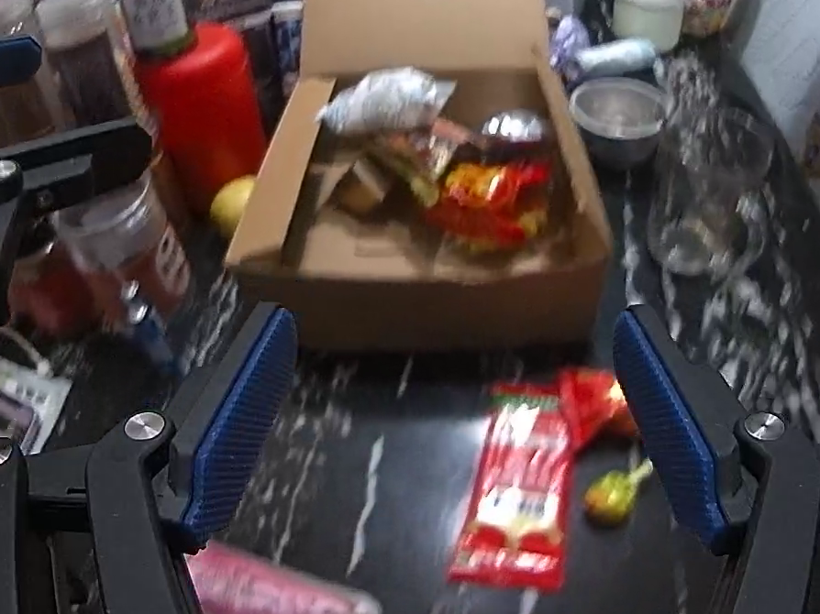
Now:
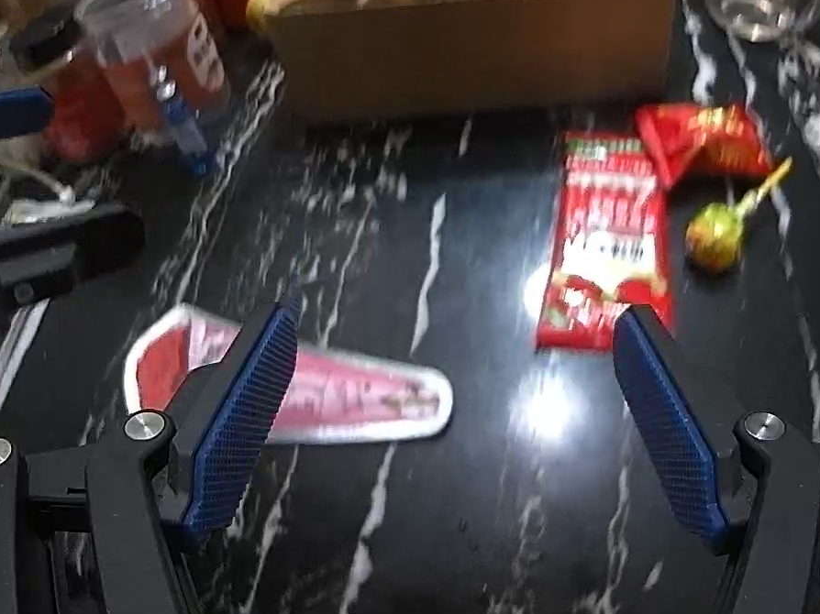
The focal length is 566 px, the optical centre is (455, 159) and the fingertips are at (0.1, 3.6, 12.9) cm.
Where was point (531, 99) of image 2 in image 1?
[467, 342]
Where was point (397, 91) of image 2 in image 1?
[347, 327]
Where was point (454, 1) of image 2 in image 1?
[401, 279]
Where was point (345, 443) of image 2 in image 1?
out of view
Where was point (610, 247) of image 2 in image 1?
[518, 503]
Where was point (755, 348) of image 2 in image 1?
[630, 591]
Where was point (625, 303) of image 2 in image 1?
[524, 551]
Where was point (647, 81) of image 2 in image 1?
[575, 330]
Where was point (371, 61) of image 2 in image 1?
[323, 313]
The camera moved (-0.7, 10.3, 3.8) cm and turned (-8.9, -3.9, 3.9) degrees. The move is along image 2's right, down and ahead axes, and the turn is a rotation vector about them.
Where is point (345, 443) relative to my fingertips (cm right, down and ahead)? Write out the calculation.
Same point in image 1: out of view, so can't triangulate
Estimated depth ≈ 21.2 cm
Right of the camera ≈ -4.6 cm
Down from the camera ≈ 11.9 cm
From the fingertips = (right, down, depth) - fingertips = (-4.6, 11.9, 21.2) - (0.1, 3.6, 12.9) = (-4.7, 8.3, 8.3) cm
Between the fingers? no
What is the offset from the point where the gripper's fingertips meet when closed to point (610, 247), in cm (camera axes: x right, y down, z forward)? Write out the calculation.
Same point in image 1: (518, 503)
Lens distortion: too large to triangulate
Estimated depth ≈ 25.6 cm
Right of the camera ≈ 7.3 cm
Down from the camera ≈ 4.1 cm
From the fingertips = (right, down, depth) - fingertips = (7.3, 4.1, 25.6) - (0.1, 3.6, 12.9) = (7.2, 0.5, 12.7) cm
Between the fingers? no
